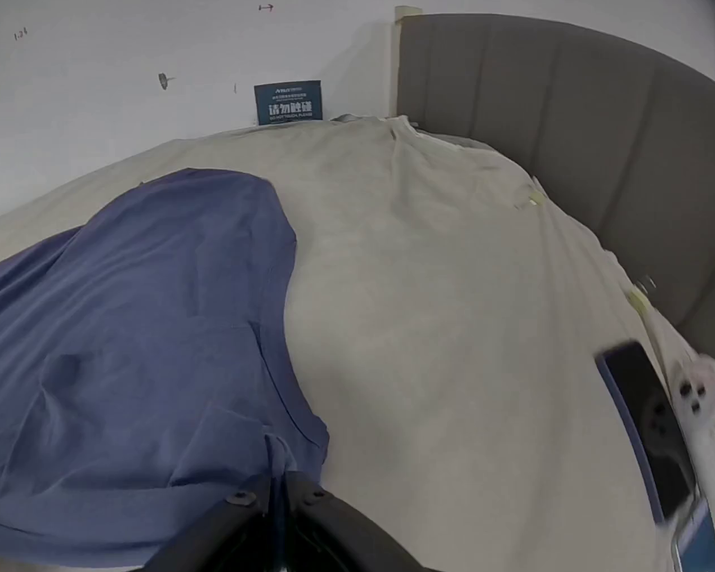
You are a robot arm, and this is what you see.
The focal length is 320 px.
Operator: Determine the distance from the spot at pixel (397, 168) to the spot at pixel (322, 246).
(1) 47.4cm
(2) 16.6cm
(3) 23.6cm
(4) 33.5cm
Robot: (3) 23.6cm
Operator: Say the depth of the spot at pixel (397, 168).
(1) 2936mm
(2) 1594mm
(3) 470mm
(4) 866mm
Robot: (3) 470mm
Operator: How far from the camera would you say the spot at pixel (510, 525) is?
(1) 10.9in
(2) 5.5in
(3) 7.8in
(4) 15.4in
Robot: (2) 5.5in
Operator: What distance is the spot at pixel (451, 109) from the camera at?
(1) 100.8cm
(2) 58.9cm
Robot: (2) 58.9cm
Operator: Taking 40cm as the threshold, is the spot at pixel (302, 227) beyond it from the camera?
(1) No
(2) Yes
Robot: (1) No
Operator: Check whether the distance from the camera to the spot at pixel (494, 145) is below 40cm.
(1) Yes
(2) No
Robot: (2) No
